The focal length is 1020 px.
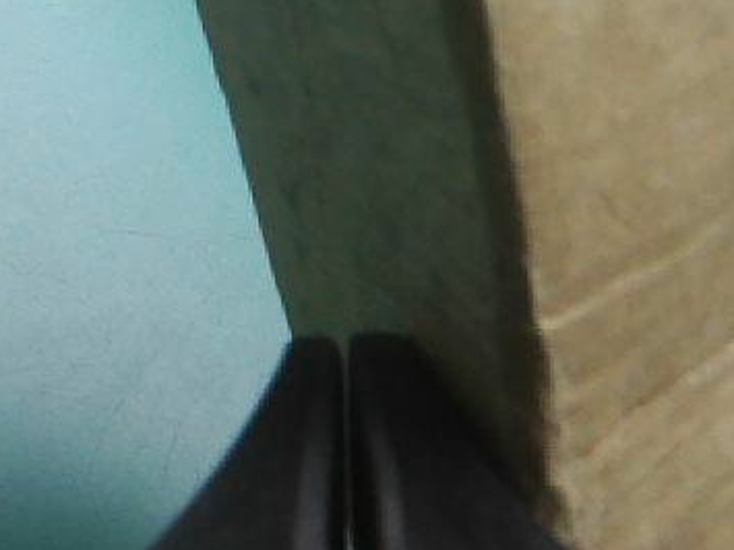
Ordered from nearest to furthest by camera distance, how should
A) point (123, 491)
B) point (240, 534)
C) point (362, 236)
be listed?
point (240, 534) → point (362, 236) → point (123, 491)

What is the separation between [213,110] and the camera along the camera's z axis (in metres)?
0.608

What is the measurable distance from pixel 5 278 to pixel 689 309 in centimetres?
40.4

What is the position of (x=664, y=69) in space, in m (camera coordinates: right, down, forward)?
(0.026, -0.018, 0.090)

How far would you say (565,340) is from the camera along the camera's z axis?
9.3 centimetres

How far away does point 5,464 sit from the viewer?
0.409 metres

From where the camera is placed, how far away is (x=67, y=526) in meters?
0.410

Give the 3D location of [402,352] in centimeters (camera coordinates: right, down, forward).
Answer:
(0.4, 0.8, 11.1)

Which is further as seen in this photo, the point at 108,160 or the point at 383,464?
the point at 108,160

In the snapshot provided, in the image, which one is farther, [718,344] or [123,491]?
[123,491]

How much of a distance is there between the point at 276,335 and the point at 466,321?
0.432 metres

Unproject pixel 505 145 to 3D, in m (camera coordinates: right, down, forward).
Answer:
(0.011, -0.011, 0.083)

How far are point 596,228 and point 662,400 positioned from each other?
0.071 ft

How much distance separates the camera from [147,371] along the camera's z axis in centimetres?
47.1

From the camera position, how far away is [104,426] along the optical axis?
1.452 feet

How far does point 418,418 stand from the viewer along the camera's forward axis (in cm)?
9.7

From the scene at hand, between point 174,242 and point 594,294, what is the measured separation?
45.0cm

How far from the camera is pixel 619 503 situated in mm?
104

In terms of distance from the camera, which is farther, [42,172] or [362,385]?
[42,172]

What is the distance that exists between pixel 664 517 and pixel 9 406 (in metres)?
0.360

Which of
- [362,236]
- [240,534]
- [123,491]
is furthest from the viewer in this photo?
[123,491]

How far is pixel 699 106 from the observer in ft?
0.306
